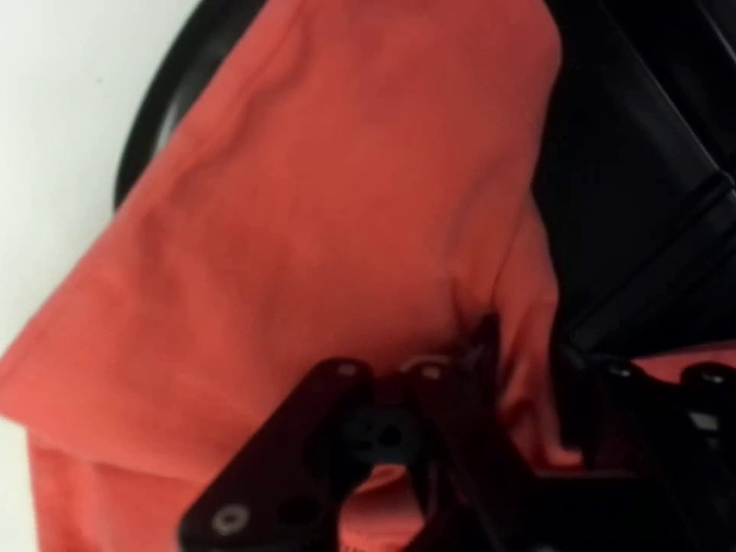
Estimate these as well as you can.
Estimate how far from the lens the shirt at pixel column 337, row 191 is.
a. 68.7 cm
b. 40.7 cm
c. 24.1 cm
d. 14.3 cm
d
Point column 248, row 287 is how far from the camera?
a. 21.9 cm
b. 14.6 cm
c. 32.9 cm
b
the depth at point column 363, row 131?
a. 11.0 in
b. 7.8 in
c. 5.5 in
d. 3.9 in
c
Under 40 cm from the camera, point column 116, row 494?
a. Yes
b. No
a
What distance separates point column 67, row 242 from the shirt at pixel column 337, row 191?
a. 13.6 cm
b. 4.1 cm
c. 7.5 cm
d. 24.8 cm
c
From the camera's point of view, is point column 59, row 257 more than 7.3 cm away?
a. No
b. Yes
b
